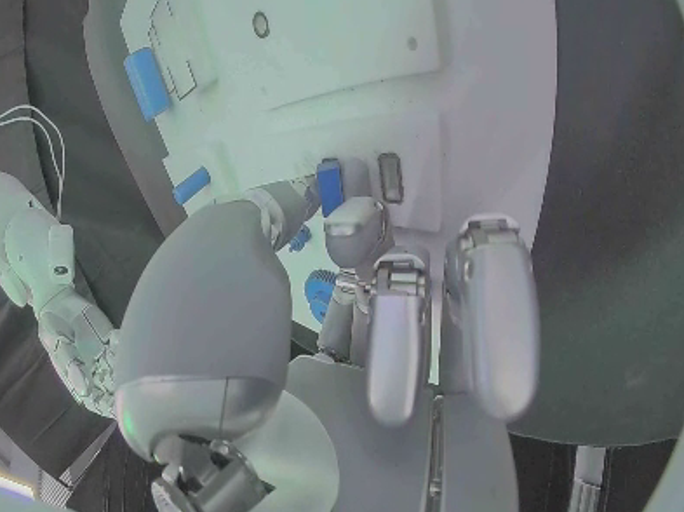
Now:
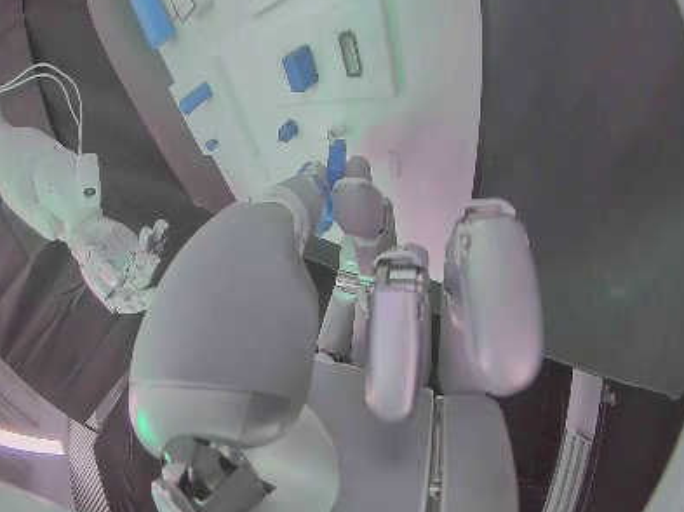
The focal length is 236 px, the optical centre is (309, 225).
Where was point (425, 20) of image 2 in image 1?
[486, 151]
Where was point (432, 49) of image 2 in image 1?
[488, 184]
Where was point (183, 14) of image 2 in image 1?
[182, 91]
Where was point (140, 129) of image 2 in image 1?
[131, 184]
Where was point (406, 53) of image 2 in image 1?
[457, 184]
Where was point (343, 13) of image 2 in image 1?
[388, 129]
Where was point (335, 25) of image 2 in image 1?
[375, 142]
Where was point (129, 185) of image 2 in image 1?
[117, 240]
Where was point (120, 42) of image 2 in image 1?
[115, 98]
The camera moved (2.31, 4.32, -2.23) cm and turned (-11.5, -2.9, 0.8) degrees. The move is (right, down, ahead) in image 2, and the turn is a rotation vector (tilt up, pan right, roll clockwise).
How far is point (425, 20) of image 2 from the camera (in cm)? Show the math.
In image 1: (486, 151)
Lens distortion: too large to triangulate
Depth by eye ≈ 10.0 cm
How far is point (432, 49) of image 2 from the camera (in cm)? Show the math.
In image 1: (488, 184)
Lens distortion: too large to triangulate
Depth by eye ≈ 10.8 cm
